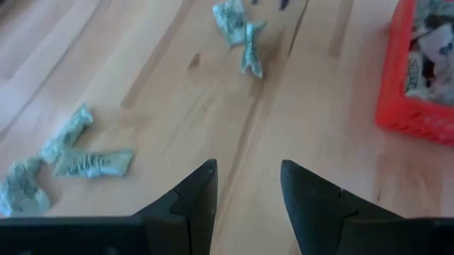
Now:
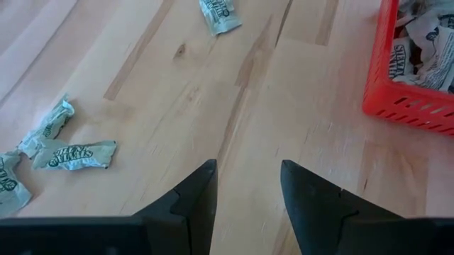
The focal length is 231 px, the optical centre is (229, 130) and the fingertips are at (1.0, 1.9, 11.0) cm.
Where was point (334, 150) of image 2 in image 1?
[348, 163]
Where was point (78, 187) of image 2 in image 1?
[96, 194]
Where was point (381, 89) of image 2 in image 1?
[395, 103]
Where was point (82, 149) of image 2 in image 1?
[100, 157]
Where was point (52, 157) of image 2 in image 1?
[71, 165]
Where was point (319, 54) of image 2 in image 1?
[332, 65]
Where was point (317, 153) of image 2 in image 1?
[330, 165]
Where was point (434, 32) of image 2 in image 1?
[448, 47]
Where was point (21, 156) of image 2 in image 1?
[41, 164]
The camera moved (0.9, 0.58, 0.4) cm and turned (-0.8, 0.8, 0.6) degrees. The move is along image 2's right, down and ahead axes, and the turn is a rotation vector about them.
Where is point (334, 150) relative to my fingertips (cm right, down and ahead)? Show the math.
Same point in image 1: (348, 163)
Lens distortion: small
With the camera's turn undone = (348, 163) rotated by (0.8, -0.8, -0.6) degrees = (344, 158)
Parallax in x = 344 − 334 = 10 px
Pixels from centre = 344 − 229 = 115 px
Depth = (focal length × move right − pixels from centre × move ahead) ÷ parallax = (231 × 0.9 − 115 × 0.4) ÷ 10 = (207.9 − 46) ÷ 10 = 161.9 ÷ 10 = 16.2 cm
Right of the camera = (x − centre x) × depth ÷ focal length = (334 − 229) × 16.2 ÷ 231 = 7.4 cm
Down from the camera = (y − centre y) × depth ÷ focal length = (150 − 130) × 16.2 ÷ 231 = 1.4 cm
Offset = (right, down, depth) − fingertips = (7.4, 1.4, 16.2) − (1.0, 1.9, 11.0) = (6.4, -0.5, 5.2) cm
If I closed now, would that point be between the fingertips? no
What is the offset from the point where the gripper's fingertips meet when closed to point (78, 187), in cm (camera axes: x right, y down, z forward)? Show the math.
Same point in image 1: (96, 194)
Lens distortion: small
With the camera's turn undone = (96, 194) rotated by (0.8, -0.8, -0.6) degrees = (93, 192)
Parallax in x = 93 − 78 = 15 px
Pixels from centre = 93 − 229 = -136 px
Depth = (focal length × move right − pixels from centre × move ahead) ÷ parallax = (231 × 0.9 − (-136) × 0.4) ÷ 15 = (207.9 − (-54.4)) ÷ 15 = 262.3 ÷ 15 = 17.5 cm
Right of the camera ≈ -11.6 cm
Down from the camera ≈ 4.4 cm
Offset = (right, down, depth) − fingertips = (-11.6, 4.4, 17.5) − (1.0, 1.9, 11.0) = (-12.6, 2.5, 6.5) cm
If I closed now, would that point be between the fingertips? no
